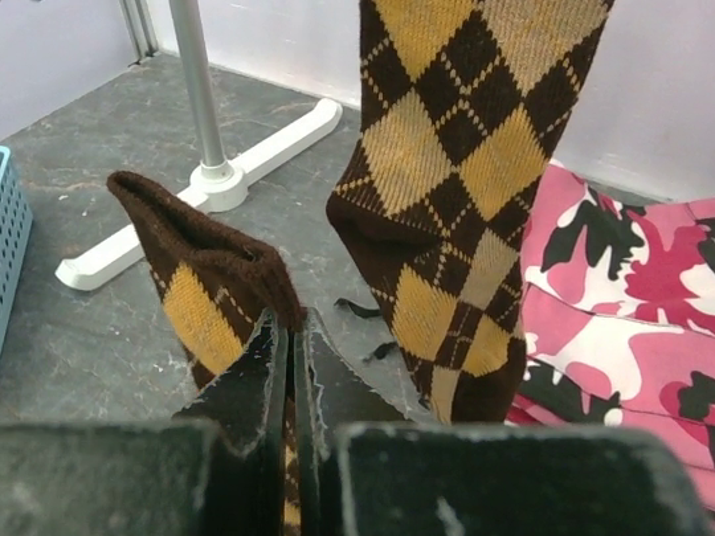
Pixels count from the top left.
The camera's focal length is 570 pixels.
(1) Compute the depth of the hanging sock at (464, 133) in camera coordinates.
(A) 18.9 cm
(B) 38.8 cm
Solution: A
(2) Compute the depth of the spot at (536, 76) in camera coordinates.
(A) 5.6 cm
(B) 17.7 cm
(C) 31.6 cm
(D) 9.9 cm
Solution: B
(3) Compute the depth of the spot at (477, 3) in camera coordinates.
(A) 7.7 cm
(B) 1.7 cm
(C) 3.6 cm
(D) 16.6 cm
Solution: D
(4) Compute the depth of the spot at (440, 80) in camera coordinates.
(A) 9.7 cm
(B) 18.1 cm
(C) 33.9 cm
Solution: B
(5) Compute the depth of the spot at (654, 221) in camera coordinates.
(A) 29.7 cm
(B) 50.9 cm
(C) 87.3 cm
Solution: B
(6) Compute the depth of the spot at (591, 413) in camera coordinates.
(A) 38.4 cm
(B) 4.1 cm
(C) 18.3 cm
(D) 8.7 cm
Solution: A
